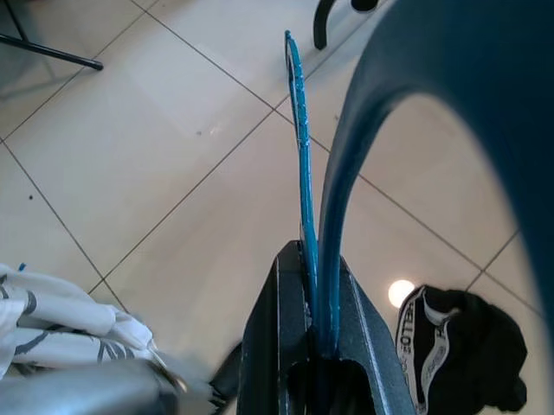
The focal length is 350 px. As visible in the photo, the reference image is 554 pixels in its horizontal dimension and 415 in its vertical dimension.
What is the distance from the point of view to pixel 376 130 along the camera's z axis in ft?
0.204

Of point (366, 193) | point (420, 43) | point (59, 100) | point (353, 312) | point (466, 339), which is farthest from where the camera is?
point (59, 100)

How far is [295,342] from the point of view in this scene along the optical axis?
0.065 metres

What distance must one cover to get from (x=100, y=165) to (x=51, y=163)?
15.8cm

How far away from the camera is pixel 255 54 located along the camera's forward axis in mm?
926

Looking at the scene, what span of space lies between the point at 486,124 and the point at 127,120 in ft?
3.320

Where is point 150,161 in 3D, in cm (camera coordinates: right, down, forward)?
(-32.4, -10.9, 88.8)

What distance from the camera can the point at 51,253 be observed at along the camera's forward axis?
86.5 cm

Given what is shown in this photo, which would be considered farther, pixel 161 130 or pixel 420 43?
pixel 161 130

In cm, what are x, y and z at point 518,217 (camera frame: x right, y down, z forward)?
(3.6, 0.2, 5.2)

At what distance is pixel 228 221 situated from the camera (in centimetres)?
80.2

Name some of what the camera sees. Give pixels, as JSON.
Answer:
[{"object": "thin blue wire hanger", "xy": [302, 185]}]

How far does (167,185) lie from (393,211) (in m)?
0.531

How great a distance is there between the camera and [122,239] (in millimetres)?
838

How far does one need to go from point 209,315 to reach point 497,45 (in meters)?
0.754

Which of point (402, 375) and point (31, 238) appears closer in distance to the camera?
point (402, 375)

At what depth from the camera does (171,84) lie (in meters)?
0.949

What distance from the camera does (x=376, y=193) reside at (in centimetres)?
74.1
